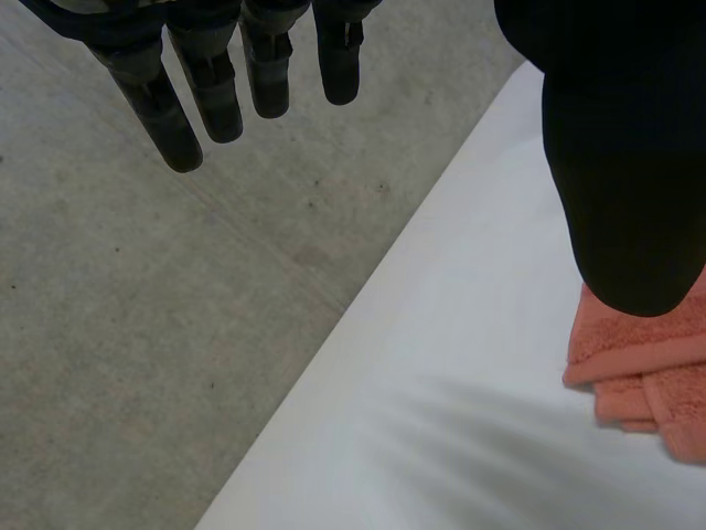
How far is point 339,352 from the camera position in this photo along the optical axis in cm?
60.6

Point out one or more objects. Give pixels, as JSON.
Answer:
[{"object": "towel", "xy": [645, 377]}]

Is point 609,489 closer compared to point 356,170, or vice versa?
point 609,489

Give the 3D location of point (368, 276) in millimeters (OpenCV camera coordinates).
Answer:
(25, 13, 730)

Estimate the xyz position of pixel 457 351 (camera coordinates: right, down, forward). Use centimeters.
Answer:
(9.2, 7.4, 38.4)

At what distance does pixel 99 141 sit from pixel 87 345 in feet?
0.89

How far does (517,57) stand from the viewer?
0.91 meters

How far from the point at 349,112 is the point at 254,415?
0.51 metres

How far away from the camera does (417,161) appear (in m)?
0.79

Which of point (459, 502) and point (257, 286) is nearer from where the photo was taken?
point (459, 502)

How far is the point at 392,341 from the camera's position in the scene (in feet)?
1.63

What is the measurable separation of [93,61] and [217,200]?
0.25 m

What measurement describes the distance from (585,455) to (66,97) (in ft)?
2.27

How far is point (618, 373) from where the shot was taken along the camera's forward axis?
0.25 m

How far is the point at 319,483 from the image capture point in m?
0.41

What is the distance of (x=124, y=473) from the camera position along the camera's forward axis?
0.56 meters

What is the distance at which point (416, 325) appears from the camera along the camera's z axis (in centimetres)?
47.7

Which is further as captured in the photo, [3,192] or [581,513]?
[3,192]
